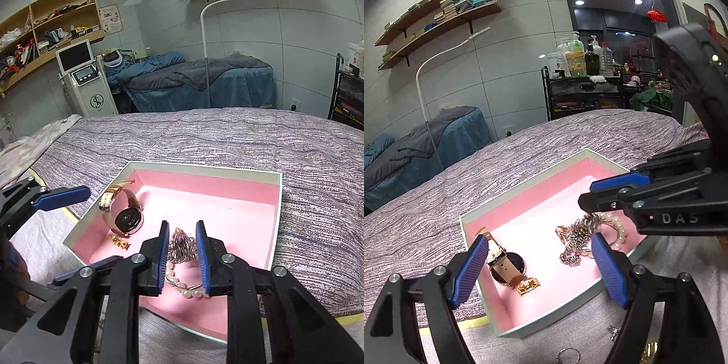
Is it the purple striped cover at pixel (413, 202) or point (463, 83) that's farther from the camera?
Answer: Point (463, 83).
Find the distance between the watch at pixel (507, 267) and the camera.
Answer: Roughly 14.2 cm.
Order point (457, 65) and the pink-lined box at pixel (524, 182) by distance to the camera: which is closest?
Answer: The pink-lined box at pixel (524, 182).
how far the purple striped cover at pixel (413, 202) from the watch at pixel (507, 267)
Answer: Roughly 34.5 cm.
Point (522, 234) vs point (459, 291), which is nearer the lens?
Answer: Point (459, 291).
Please report the distance between the lens and point (626, 149).
Answer: Roughly 32.2 cm.
Calculate the distance from the pink-lined box at pixel (524, 182) to point (413, 177).
Answer: Roughly 87.8 cm.
